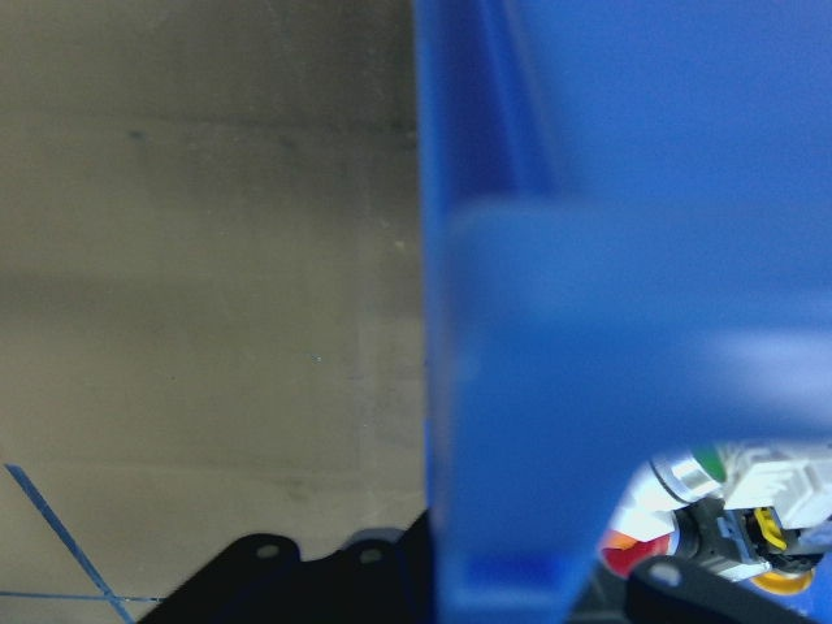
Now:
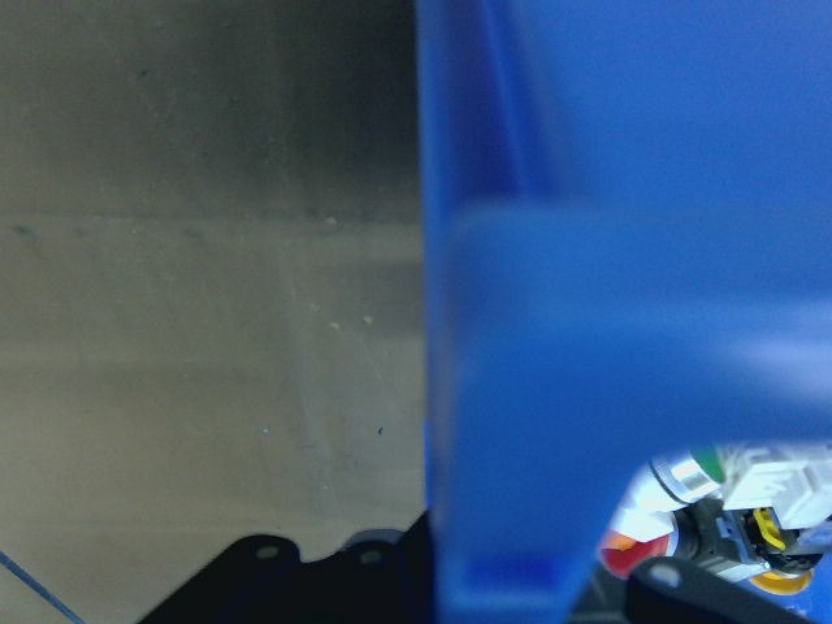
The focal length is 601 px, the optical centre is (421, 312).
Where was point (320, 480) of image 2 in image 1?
[362, 417]
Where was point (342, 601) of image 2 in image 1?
on the gripper
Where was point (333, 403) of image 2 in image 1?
[386, 330]
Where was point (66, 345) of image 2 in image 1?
[151, 257]
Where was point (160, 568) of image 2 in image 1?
[191, 518]
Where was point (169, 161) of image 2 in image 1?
[280, 69]
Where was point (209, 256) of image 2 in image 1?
[299, 167]
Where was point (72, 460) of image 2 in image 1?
[130, 387]
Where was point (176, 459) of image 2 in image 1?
[229, 388]
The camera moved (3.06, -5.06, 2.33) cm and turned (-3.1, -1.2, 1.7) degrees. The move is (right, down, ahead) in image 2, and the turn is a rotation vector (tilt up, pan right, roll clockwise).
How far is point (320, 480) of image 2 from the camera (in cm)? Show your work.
In image 1: (362, 417)
Lens distortion: small
Corrected for the turn = (362, 417) rotated by (3.1, 1.2, -1.7) degrees = (378, 385)
Disparity in y = 385 - 480 = -95 px
Pixels from centre = 385 - 312 = 73 px
Depth = (focal length * move down - pixels from centre * move ahead) / disparity = (601 * (-5.06) - 73 * 2.33) / (-95) = (-3041.06 - 170.09) / (-95) = -3211.15 / (-95) = 33.8 cm
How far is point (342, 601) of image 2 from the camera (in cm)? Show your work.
In image 1: it moves with the camera, so can't triangulate
Depth by eye ~ 9.8 cm
